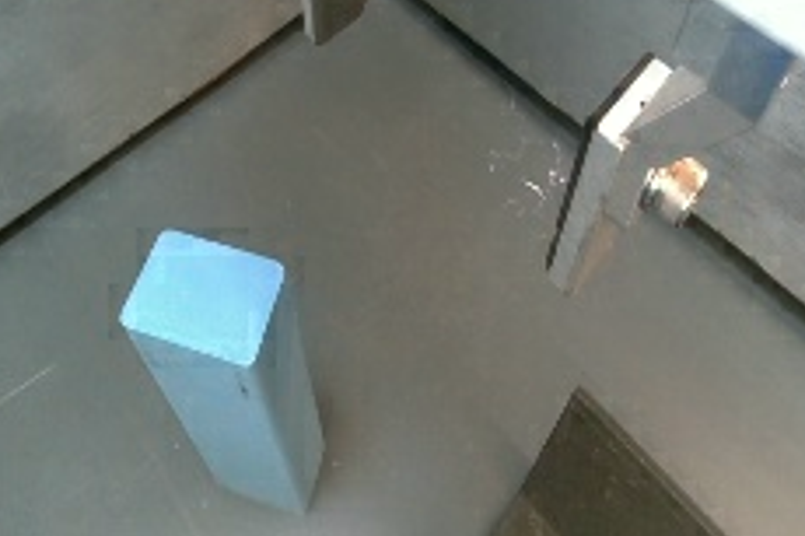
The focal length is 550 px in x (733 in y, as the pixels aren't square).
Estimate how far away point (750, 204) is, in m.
0.267
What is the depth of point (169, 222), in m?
0.292
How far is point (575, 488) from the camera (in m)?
0.208
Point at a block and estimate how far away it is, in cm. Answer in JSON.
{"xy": [215, 327], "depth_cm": 14.8}
